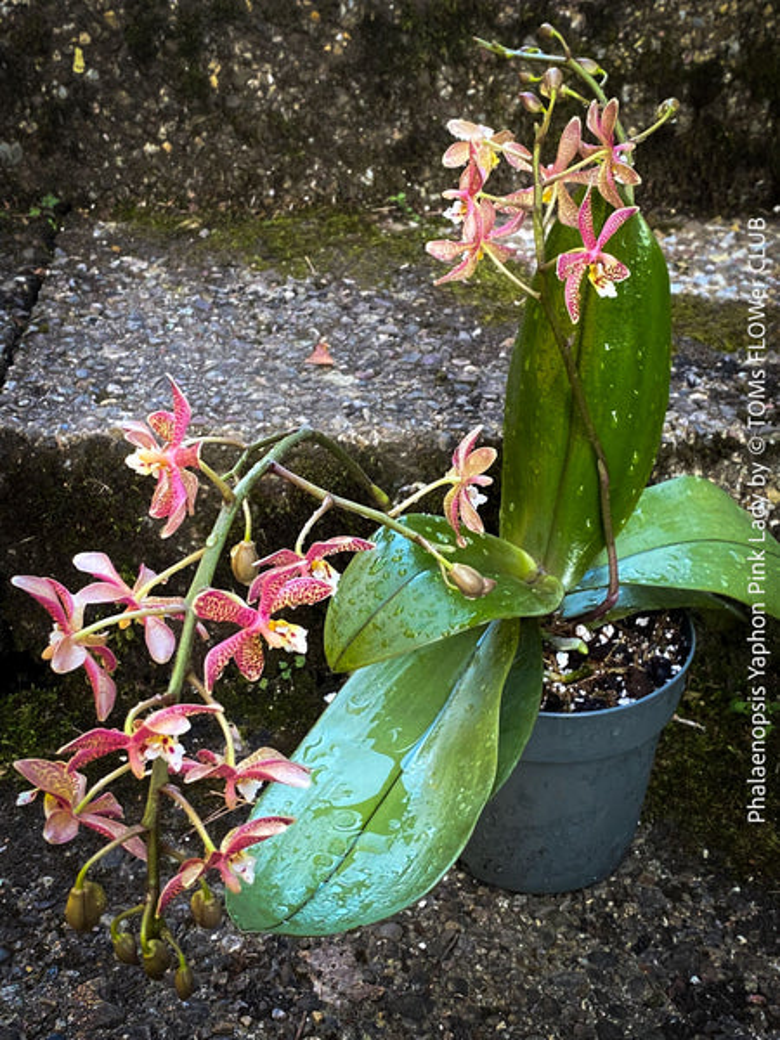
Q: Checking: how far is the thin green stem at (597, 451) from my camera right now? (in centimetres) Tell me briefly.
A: 71.8 cm.
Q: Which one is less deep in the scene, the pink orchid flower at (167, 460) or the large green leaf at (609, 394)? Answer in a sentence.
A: That's the pink orchid flower.
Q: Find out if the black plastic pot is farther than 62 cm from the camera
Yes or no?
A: Yes
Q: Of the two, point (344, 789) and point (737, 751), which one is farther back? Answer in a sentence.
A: It's point (737, 751).
